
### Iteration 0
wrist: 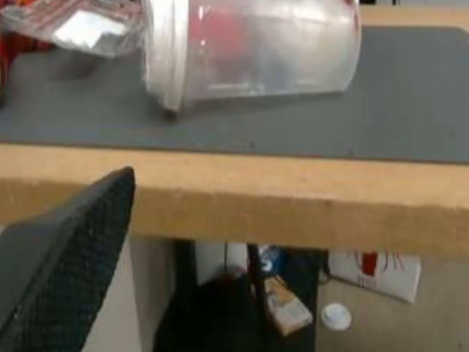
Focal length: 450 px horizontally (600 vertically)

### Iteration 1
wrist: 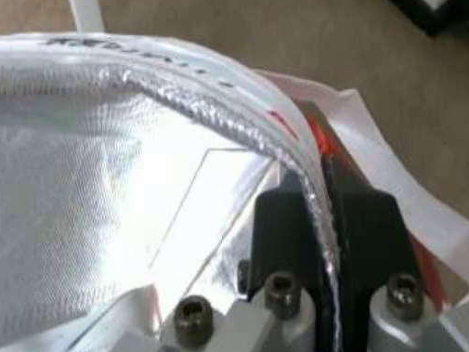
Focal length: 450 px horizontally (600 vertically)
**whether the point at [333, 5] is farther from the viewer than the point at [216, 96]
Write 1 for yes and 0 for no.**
1

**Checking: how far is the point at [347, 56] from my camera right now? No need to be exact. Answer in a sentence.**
From the lens, the point at [347, 56] is about 38 inches away.

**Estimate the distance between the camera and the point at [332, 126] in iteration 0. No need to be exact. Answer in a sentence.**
The photo places the point at [332, 126] in iteration 0 at a depth of 10 inches.

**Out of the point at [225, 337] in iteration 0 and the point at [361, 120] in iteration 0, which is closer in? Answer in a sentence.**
The point at [225, 337] in iteration 0 and the point at [361, 120] in iteration 0 differ in depth, and the closer of them is the point at [361, 120] in iteration 0.

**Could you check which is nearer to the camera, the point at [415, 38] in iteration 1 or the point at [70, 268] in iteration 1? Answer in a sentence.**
The nearer to the camera, of the point at [415, 38] in iteration 1 and the point at [70, 268] in iteration 1, is the point at [70, 268] in iteration 1.

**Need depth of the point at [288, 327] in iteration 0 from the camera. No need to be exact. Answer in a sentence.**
The photo places the point at [288, 327] in iteration 0 at a depth of 46 inches.

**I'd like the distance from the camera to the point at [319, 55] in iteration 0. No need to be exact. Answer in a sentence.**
The estimated depth of the point at [319, 55] in iteration 0 from the camera is 11 inches.

